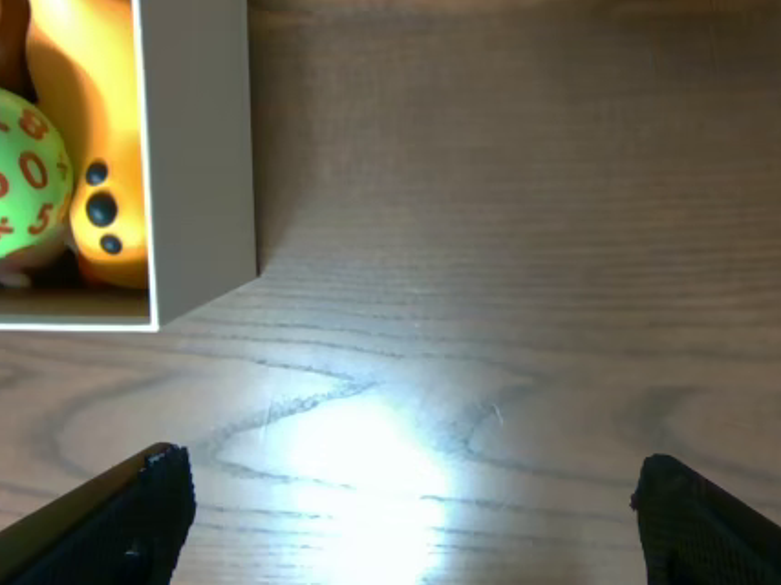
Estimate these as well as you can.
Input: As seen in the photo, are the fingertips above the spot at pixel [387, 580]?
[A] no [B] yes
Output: B
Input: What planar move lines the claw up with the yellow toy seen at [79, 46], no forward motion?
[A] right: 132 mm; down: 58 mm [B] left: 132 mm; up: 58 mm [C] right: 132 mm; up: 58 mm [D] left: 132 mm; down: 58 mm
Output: B
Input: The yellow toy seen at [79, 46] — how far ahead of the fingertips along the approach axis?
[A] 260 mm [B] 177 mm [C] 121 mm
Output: B
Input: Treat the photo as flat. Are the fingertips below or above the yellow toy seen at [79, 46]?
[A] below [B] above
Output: A
